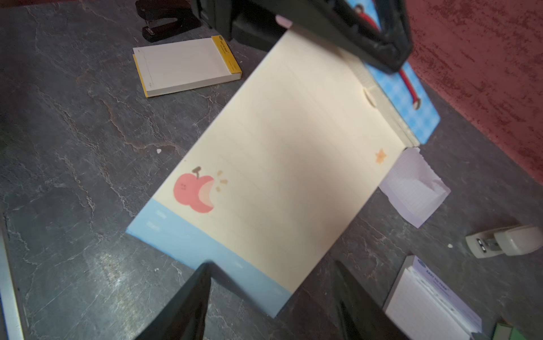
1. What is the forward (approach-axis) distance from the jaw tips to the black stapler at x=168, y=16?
32.8 centimeters
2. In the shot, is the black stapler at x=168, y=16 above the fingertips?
Yes
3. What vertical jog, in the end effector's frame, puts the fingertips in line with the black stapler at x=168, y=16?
15.6 centimeters up
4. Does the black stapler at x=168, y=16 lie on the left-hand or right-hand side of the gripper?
Left
